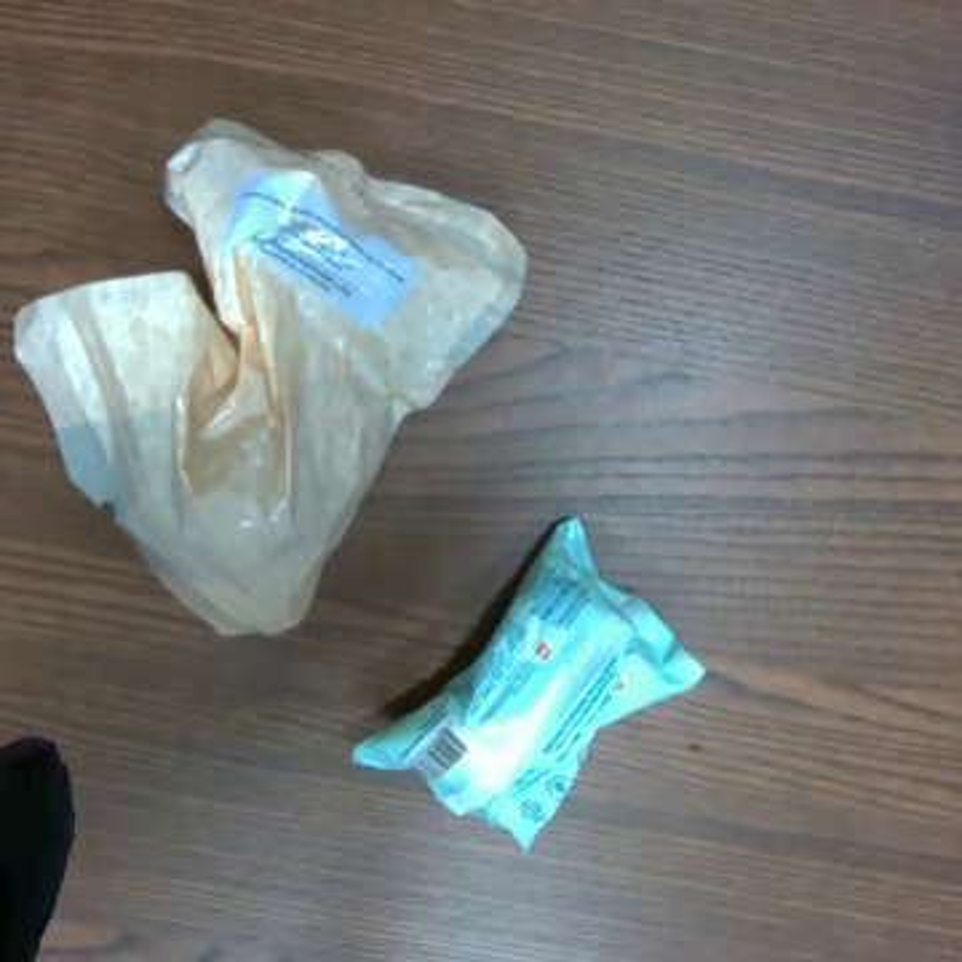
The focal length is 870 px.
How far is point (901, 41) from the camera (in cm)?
37.1
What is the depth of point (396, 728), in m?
0.35
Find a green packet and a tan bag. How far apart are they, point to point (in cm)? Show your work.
Green packet: pixel (586, 658), depth ≈ 34.2 cm
Tan bag: pixel (225, 415), depth ≈ 30.4 cm
Offset across the image ≈ 15.9 cm
Depth offset = 34.2 − 30.4 = 3.8 cm
Straight-line distance = √(offset across the image² + depth offset²) = √(15.9² + 3.8²) = 16.3 cm
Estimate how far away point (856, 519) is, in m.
0.38
